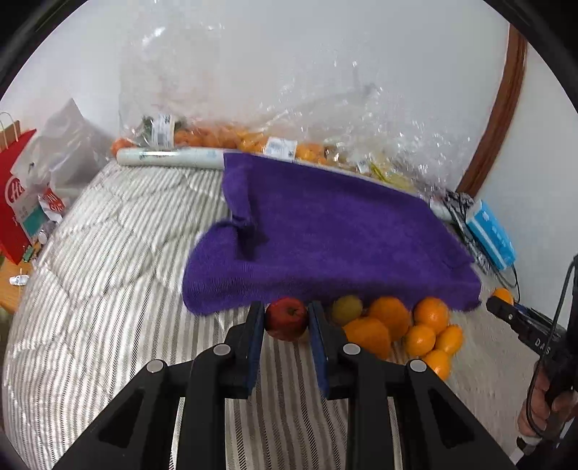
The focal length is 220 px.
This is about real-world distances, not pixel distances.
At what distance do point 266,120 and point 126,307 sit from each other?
36.7cm

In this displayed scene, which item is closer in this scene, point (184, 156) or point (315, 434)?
point (315, 434)

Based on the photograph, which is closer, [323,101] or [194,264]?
[194,264]

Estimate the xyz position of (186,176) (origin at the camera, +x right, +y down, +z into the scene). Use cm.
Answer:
(-14.8, -11.2, 29.7)

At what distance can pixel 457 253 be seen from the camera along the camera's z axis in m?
0.263

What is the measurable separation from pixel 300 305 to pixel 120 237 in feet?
0.684

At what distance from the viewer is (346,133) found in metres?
0.378

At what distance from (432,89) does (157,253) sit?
65.9 centimetres

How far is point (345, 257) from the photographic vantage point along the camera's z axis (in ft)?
0.787

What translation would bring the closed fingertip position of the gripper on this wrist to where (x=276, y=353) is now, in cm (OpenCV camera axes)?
(-0.6, 4.3, 2.6)

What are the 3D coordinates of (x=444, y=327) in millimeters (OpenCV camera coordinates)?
(165, 79, 176)

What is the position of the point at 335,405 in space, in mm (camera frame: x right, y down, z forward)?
(38, 115, 134)

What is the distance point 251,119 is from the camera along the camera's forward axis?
35.5cm

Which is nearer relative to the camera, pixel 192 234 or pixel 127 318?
pixel 127 318

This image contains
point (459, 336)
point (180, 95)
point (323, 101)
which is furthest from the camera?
point (323, 101)

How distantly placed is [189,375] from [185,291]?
3.93 inches

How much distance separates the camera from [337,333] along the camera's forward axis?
87mm

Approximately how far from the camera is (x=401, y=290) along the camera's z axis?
7.37 inches

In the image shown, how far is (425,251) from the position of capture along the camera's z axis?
11.32 inches

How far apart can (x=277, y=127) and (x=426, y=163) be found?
308 mm

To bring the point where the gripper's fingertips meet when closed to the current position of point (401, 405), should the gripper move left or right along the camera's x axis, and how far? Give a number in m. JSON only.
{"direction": "right", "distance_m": 0.041}

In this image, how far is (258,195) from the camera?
27.2 centimetres

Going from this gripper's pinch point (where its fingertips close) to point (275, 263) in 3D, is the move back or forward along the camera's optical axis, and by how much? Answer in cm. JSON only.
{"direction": "forward", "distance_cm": 8.0}

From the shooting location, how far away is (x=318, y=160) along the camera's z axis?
0.371 meters

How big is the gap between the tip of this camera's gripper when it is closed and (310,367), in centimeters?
6.2

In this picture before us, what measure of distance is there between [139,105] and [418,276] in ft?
1.489

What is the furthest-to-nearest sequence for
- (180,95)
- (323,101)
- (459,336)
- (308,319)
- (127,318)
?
(323,101) → (180,95) → (459,336) → (127,318) → (308,319)
